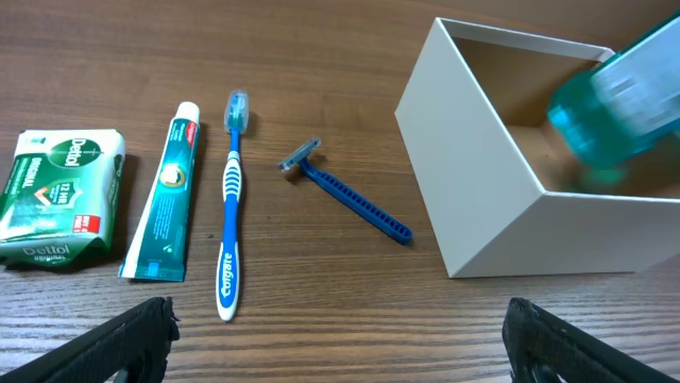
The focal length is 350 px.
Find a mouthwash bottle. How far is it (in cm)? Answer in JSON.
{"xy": [614, 105], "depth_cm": 25.8}
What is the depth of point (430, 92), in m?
0.283
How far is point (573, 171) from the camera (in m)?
0.359
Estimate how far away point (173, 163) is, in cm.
23.6
